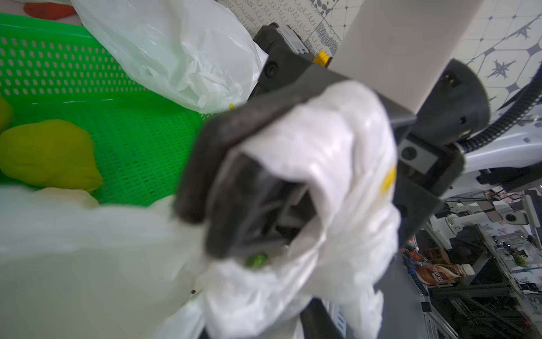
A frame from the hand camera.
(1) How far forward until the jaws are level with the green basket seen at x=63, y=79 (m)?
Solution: 0.219 m
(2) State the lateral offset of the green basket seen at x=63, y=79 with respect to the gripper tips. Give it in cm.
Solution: left: 27.9 cm
